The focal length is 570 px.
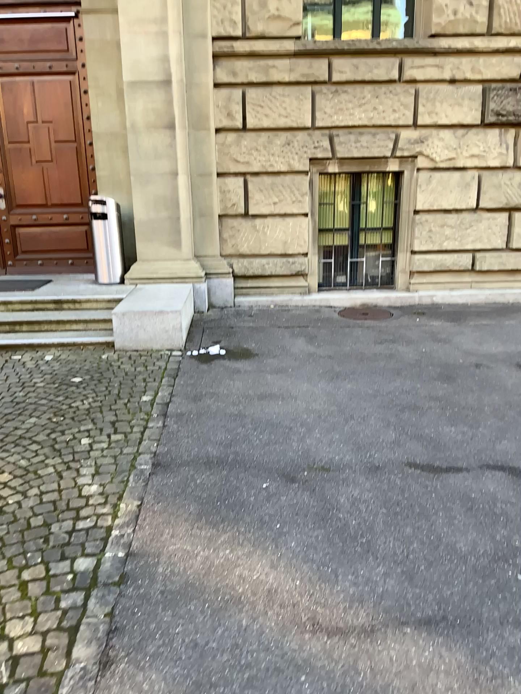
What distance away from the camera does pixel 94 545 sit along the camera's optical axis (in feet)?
8.75

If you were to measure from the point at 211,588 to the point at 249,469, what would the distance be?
1015 millimetres

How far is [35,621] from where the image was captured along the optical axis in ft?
7.25

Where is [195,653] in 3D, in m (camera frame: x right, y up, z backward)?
(-0.22, -1.10, -2.02)

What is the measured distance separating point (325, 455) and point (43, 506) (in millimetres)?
1611

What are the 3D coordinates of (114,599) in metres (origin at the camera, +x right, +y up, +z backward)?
(-0.59, -1.05, -2.33)

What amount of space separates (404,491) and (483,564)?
2.08 ft

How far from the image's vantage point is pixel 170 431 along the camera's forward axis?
3812 mm

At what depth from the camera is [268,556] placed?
2566 mm

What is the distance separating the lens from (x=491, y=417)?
3967mm

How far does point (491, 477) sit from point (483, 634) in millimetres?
1222

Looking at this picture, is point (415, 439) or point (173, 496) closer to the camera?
point (173, 496)

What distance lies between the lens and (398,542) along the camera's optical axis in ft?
8.75

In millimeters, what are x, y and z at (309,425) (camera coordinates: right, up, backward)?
(337, -583, -3875)

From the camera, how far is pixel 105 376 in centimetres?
472

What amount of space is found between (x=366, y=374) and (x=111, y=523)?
101 inches

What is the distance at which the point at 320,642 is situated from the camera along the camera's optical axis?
2.07 meters

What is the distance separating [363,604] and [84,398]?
275cm

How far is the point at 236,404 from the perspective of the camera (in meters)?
4.23
